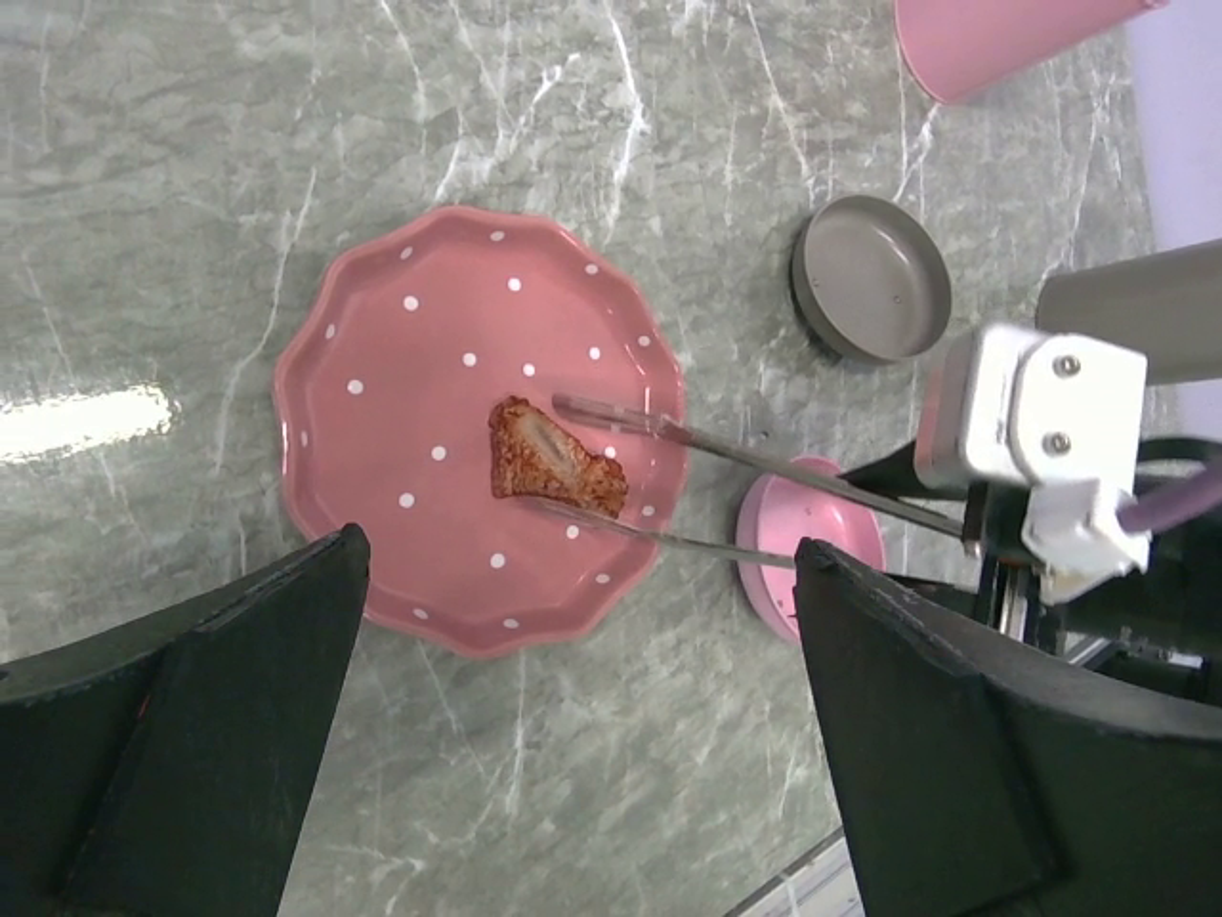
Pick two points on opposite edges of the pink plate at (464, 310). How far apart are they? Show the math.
Physical size ≈ 18.7 cm
Opposite edges: (432, 639), (512, 217)
Size in the image = √((512 − 432)² + (639 − 217)²) = 430 px
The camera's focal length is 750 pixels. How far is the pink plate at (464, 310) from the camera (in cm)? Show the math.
Distance from the camera = focal length × physical size ÷ size in the image = 750 × 18.7 ÷ 430 = 32.6 cm
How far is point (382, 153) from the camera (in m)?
0.327
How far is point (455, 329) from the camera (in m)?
0.333
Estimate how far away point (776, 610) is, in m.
0.405
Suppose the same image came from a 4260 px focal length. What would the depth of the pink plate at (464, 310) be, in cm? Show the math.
Distance from the camera = focal length × physical size ÷ size in the image = 4260 × 18.7 ÷ 430 = 185.3 cm
